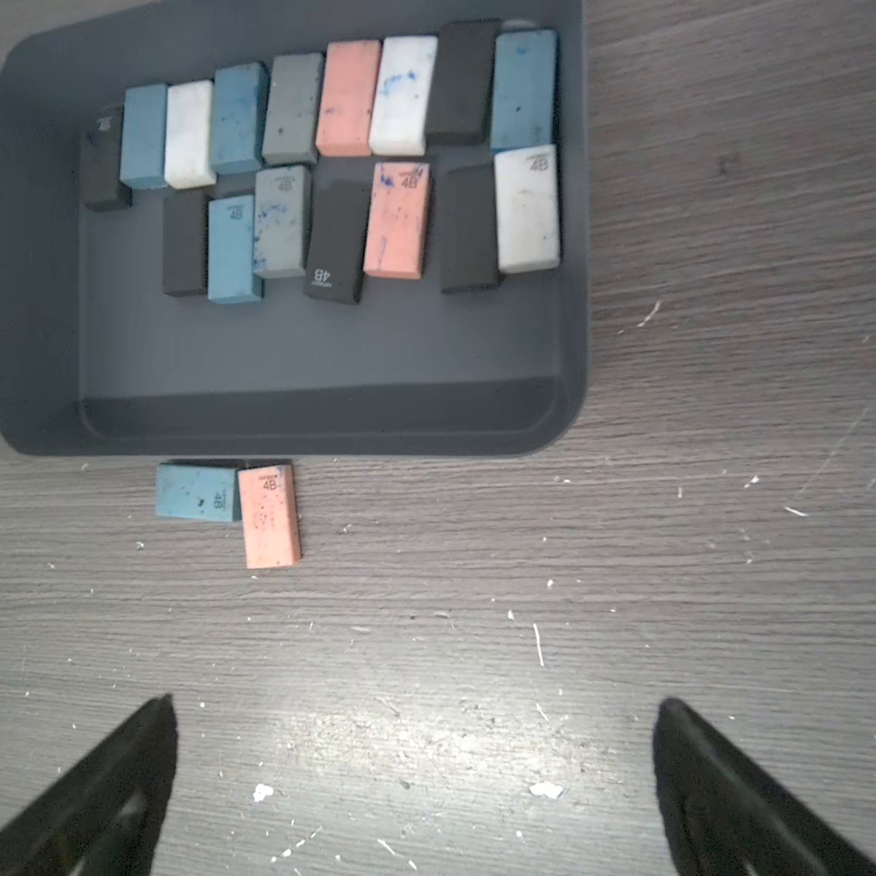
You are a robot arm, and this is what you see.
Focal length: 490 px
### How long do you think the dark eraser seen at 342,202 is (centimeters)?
5.1cm.

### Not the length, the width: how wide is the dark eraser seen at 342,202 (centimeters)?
2.5cm.

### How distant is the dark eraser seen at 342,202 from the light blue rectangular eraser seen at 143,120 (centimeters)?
12.0cm.

